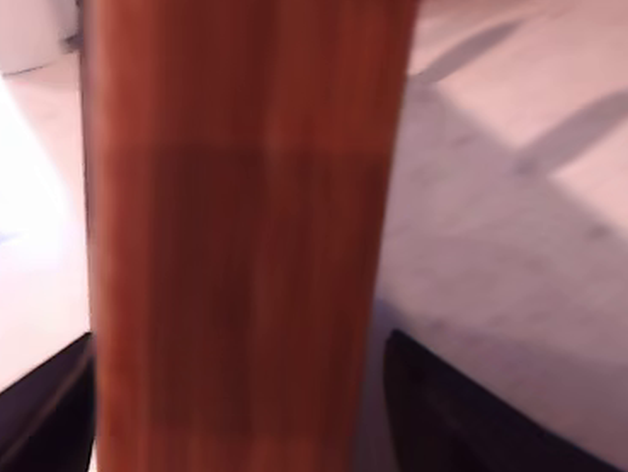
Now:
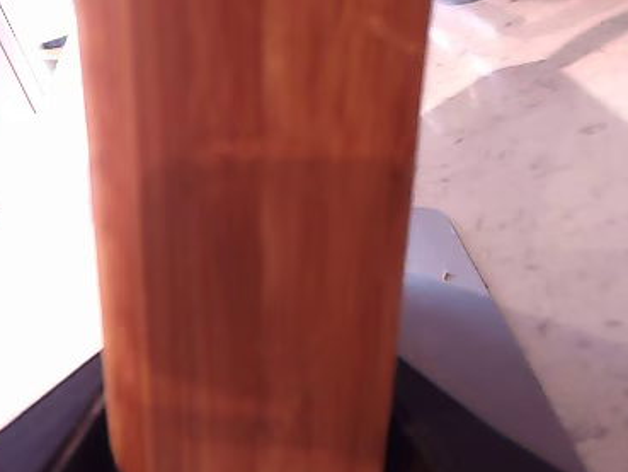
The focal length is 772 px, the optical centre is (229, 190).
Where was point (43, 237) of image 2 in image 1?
out of view
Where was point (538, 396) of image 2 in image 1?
hidden
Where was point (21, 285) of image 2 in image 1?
out of view
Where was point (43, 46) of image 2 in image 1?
out of view
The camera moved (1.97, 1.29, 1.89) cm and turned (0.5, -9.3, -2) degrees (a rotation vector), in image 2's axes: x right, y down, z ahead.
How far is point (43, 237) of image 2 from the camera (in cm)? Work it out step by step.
Same point in image 1: out of view, so can't triangulate
Depth ≈ 50.3 cm
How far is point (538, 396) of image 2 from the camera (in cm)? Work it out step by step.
Same point in image 1: hidden, so can't triangulate
Depth ≈ 25.2 cm
